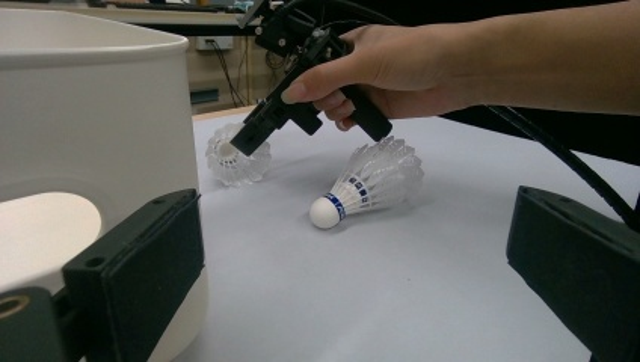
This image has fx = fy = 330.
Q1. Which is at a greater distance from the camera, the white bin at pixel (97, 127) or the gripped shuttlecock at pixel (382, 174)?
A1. the gripped shuttlecock

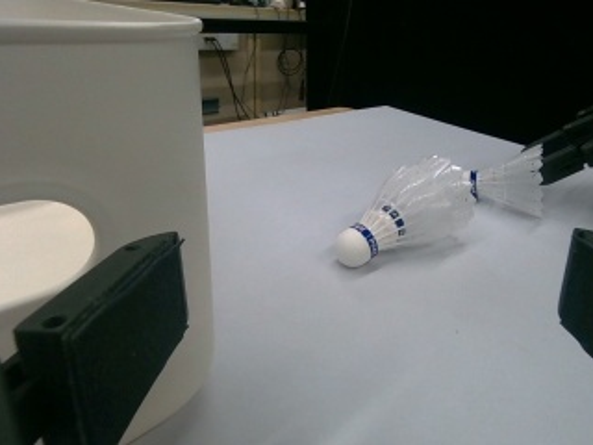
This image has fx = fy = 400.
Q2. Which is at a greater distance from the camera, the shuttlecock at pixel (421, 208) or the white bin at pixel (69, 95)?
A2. the shuttlecock

